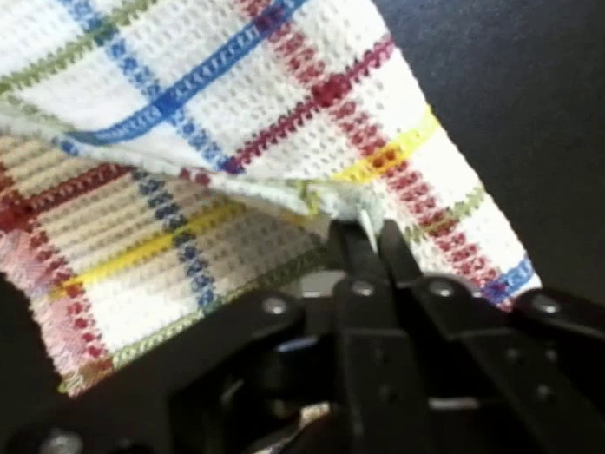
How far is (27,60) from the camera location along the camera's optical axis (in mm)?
176

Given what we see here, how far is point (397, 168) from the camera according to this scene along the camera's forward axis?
206 mm

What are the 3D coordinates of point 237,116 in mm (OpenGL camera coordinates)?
(-20, 34, -192)

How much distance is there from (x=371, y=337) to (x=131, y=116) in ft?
0.369

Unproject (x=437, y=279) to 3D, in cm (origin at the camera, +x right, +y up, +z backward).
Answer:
(2.7, -1.1, -13.4)

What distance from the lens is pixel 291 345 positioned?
12.0 centimetres

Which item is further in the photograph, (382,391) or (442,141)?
(442,141)

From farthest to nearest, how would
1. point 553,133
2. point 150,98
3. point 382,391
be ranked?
point 553,133, point 150,98, point 382,391

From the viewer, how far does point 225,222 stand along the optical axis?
0.198 metres

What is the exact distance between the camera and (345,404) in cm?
8.9

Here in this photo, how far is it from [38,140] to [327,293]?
99 mm

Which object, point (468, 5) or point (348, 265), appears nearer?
point (348, 265)

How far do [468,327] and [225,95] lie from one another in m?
0.109

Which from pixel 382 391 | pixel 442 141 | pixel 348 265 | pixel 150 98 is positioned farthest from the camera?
pixel 442 141

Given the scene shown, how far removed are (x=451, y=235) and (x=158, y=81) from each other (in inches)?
4.18

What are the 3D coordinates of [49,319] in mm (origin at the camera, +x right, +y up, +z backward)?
(-79, -29, -194)

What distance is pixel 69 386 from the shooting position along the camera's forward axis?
0.198 m

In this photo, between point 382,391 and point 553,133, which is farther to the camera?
point 553,133

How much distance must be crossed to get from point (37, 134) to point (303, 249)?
0.087 metres

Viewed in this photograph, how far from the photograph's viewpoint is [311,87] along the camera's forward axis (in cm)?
19.6

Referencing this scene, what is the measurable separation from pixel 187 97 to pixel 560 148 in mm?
139

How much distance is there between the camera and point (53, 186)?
0.188 metres

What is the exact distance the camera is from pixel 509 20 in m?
0.232
